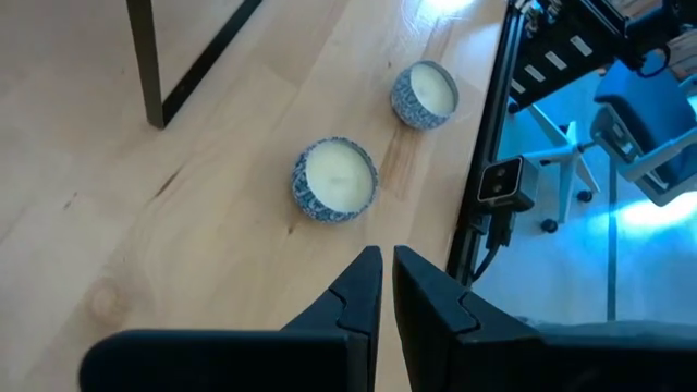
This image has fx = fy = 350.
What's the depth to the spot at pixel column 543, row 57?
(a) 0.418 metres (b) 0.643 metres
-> (b)
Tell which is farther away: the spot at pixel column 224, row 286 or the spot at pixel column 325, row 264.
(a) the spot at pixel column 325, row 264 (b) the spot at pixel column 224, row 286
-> (a)
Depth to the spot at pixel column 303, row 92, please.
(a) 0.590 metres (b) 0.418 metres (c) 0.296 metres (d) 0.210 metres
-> (c)
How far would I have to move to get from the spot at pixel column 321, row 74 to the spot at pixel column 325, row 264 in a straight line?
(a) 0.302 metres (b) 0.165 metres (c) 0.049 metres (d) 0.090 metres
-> (b)
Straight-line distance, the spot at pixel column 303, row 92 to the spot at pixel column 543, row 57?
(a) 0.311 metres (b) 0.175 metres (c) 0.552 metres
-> (c)
